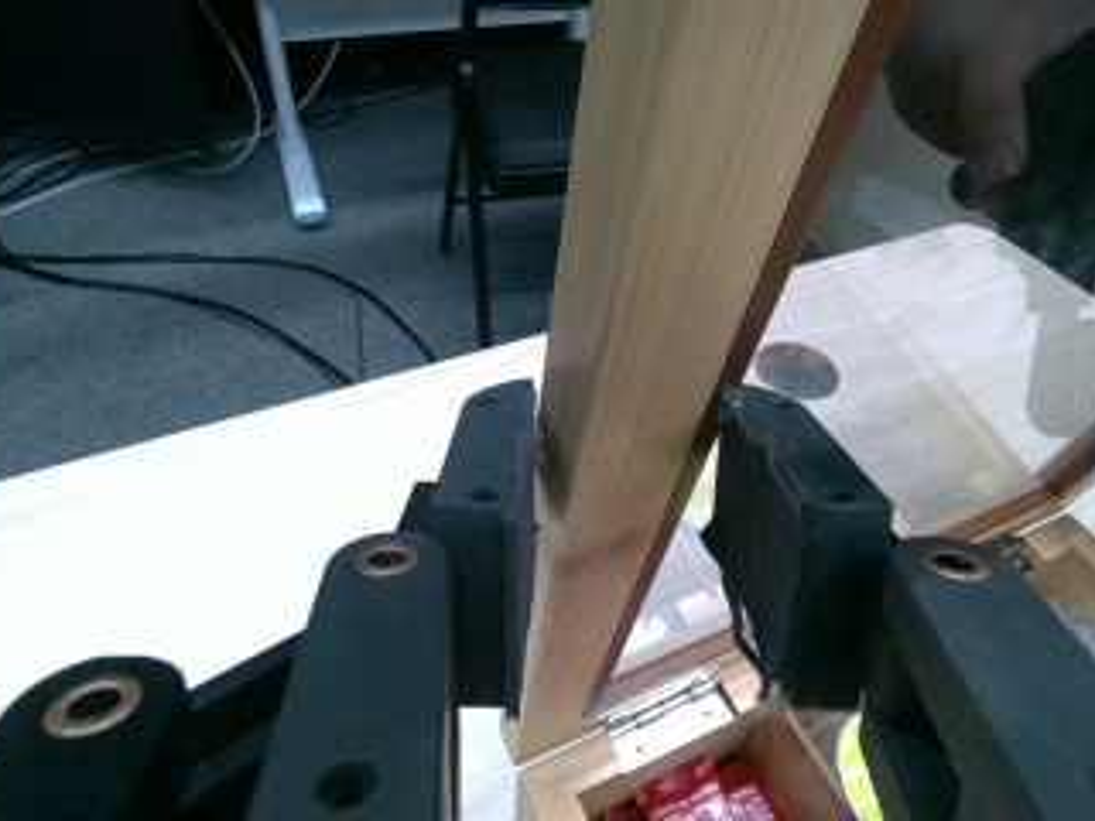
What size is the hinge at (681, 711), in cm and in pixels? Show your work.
True size ≈ 3.7 cm
Edges: (615, 745), (722, 691)
Size in pixels = √((722 − 615)² + (745 − 691)²) = 120 px
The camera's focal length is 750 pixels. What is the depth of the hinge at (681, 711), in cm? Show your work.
Depth = focal length × true size ÷ size in pixels = 750 × 3.7 ÷ 120 = 23.1 cm
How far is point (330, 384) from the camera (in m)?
1.274
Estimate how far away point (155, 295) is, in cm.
140.1
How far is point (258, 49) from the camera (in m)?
1.694
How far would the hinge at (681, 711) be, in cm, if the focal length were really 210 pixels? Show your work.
Depth = focal length × true size ÷ size in pixels = 210 × 3.7 ÷ 120 = 6.5 cm
